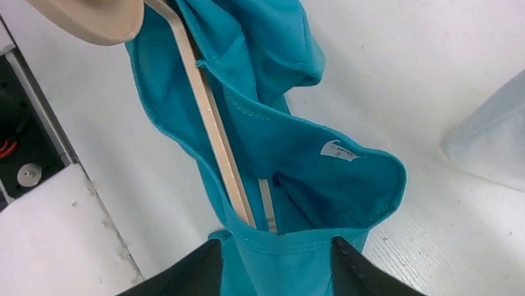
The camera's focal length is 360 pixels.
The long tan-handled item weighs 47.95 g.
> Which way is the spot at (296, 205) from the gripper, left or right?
right
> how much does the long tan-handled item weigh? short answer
47.95 g
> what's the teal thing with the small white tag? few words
a fabric item
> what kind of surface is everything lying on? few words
a plain white surface
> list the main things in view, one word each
cloth, utensil, stick, gripper
